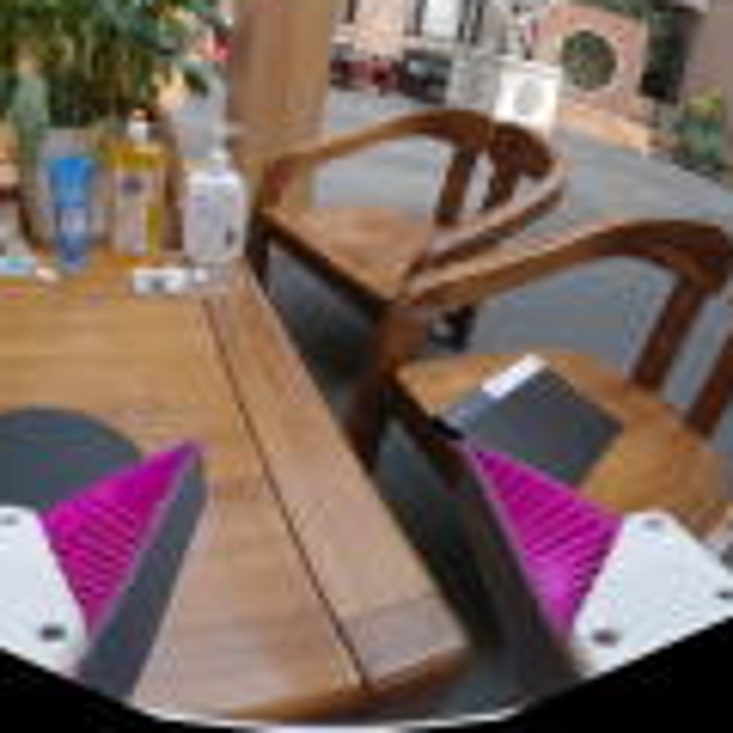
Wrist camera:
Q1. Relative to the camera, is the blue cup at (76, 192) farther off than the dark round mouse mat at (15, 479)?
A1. Yes

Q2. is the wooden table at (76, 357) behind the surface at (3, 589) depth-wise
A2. Yes

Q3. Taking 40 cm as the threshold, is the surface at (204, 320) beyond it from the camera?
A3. Yes

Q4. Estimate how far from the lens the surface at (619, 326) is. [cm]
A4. 203.4

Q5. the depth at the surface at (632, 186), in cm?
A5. 430.7

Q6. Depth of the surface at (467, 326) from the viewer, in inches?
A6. 66.4

